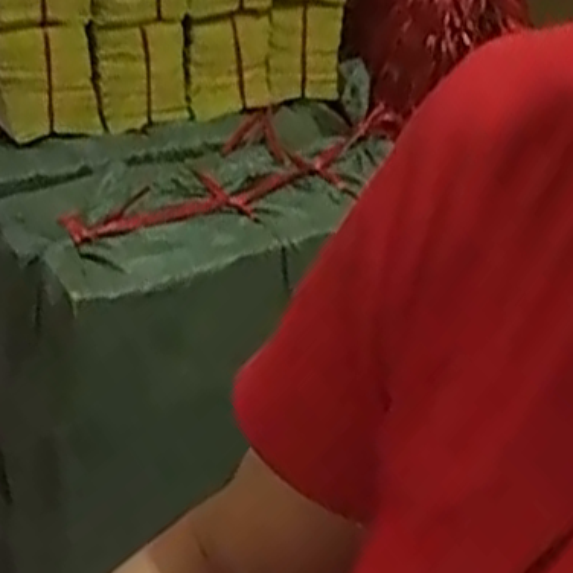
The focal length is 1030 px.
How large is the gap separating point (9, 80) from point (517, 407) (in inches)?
43.81

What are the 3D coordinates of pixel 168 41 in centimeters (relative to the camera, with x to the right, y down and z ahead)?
(-15.3, -31.3, 134.6)

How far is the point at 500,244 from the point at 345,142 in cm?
109.1

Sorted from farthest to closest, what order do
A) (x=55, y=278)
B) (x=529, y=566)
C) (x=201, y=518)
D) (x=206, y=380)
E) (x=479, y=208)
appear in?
(x=206, y=380) → (x=55, y=278) → (x=201, y=518) → (x=479, y=208) → (x=529, y=566)

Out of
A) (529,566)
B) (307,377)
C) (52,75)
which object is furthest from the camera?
(52,75)

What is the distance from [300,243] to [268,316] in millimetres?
89

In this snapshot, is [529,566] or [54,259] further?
[54,259]

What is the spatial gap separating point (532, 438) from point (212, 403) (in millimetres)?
944

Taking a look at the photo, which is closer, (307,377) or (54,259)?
(307,377)

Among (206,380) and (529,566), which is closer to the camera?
(529,566)

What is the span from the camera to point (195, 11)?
4.431ft

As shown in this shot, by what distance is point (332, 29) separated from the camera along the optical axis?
150.0 centimetres

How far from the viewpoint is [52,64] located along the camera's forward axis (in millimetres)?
1263

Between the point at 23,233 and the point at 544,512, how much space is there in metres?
0.971

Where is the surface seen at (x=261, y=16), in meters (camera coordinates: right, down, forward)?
(-0.035, -0.358, 1.405)

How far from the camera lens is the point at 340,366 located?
296 mm

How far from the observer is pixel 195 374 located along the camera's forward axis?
3.675ft

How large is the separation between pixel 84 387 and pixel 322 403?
0.788 metres

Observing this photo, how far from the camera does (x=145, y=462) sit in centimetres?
113.5

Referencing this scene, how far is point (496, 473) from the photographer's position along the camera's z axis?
0.749 feet

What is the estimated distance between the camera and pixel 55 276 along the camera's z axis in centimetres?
99.8

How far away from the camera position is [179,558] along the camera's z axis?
39.3 centimetres

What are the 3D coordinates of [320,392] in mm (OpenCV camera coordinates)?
(10, 31, 305)
